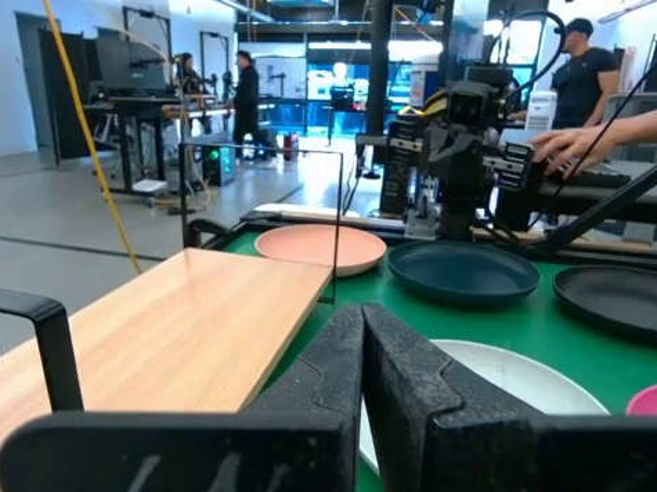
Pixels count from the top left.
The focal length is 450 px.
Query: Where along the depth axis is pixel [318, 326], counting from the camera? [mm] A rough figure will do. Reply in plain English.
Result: Along the camera's viewing axis, pixel [318, 326] is 495 mm out.
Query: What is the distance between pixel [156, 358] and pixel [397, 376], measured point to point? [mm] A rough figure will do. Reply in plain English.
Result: distance from pixel [156, 358] to pixel [397, 376] is roughly 328 mm
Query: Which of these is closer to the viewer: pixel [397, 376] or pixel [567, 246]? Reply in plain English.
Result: In the depth comparison of pixel [397, 376] and pixel [567, 246], the closer one is pixel [397, 376].
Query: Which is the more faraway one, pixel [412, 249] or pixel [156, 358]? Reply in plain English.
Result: Of the pair pixel [412, 249] and pixel [156, 358], the one farther out is pixel [412, 249].
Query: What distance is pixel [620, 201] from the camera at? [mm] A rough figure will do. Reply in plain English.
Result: The estimated depth of pixel [620, 201] from the camera is 713 mm.
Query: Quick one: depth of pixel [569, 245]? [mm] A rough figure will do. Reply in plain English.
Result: Pixel [569, 245] appears at a camera distance of 765 mm.
